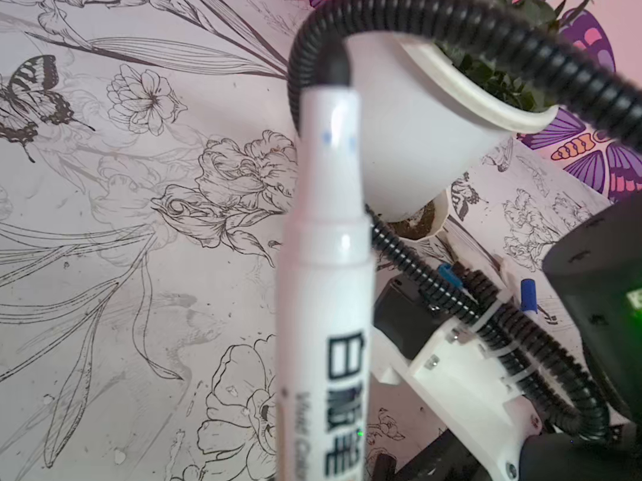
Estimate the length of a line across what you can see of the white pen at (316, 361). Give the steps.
True size ≈ 1.3 cm
Opposite edges: (277, 361), (369, 363)
Size in pixels = √((369 − 277)² + (363 − 361)²) = 92 px
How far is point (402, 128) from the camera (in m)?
0.275
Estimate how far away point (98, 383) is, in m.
0.212
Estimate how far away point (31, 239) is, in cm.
22.7
